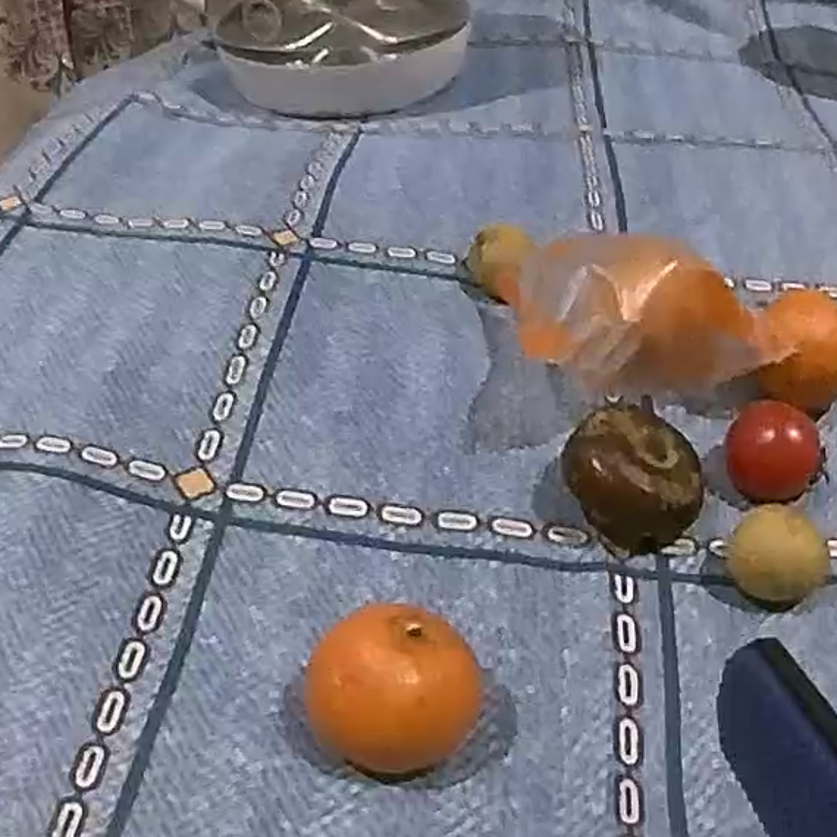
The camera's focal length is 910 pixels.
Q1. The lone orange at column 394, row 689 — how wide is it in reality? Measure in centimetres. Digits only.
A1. 3.9

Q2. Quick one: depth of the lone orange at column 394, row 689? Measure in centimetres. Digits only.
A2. 18.4

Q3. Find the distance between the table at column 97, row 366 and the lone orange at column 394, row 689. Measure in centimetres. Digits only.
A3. 17.3

